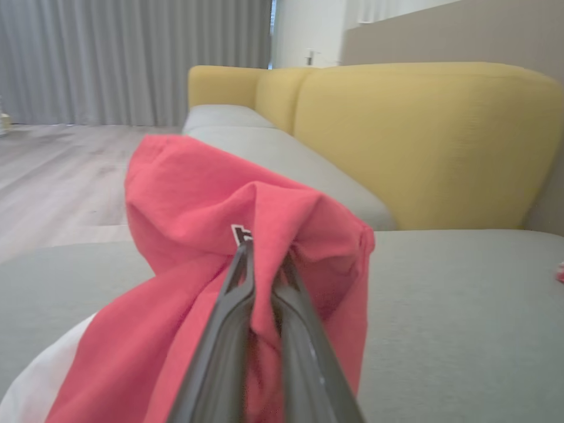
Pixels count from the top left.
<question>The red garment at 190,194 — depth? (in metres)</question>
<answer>0.13</answer>
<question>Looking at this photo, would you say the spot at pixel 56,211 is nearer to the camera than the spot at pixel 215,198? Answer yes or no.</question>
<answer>no</answer>
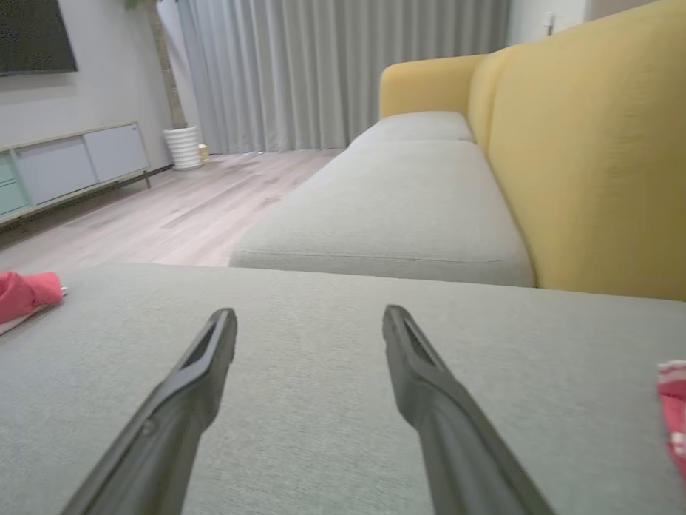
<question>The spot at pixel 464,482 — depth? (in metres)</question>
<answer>0.06</answer>
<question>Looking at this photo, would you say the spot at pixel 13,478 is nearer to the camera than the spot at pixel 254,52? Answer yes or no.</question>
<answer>yes</answer>
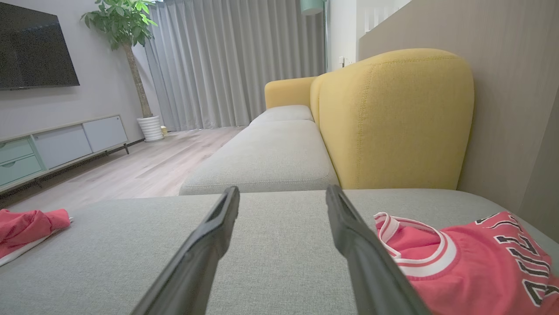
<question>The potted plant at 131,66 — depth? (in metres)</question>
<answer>3.06</answer>
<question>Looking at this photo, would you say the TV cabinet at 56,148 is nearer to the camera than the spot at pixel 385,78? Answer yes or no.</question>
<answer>no</answer>
